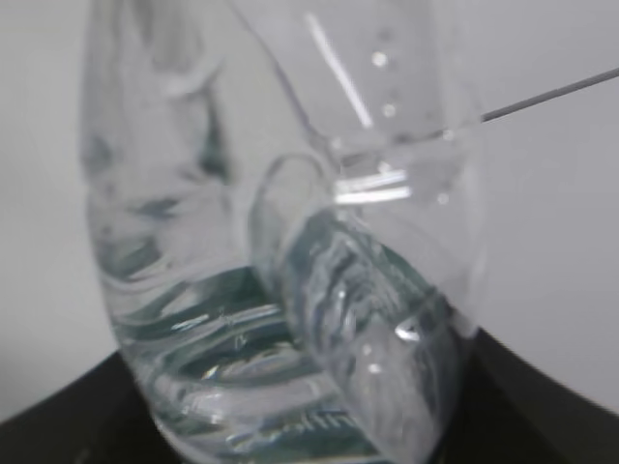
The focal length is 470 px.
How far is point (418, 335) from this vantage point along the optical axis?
10.7cm

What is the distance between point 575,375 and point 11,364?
0.986 ft

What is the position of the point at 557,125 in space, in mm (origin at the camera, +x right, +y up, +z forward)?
(147, 53, 285)

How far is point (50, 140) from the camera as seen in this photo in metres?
0.30

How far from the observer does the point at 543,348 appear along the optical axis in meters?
0.29

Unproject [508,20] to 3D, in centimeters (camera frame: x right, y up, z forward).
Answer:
(12.1, 11.9, 29.4)

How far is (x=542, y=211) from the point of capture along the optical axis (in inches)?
11.35

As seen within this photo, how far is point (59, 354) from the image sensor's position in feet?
0.82

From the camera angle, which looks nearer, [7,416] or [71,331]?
[7,416]

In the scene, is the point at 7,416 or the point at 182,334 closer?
the point at 182,334

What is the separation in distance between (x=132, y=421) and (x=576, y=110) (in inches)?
11.59

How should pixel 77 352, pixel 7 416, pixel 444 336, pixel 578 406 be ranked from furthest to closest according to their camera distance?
pixel 77 352, pixel 7 416, pixel 444 336, pixel 578 406

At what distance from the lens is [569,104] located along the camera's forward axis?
284 mm

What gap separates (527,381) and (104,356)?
262mm

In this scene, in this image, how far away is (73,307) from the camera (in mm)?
270

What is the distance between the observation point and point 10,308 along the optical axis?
0.755ft

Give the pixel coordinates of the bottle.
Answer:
[291, 291]

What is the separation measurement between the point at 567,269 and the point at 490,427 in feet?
0.82
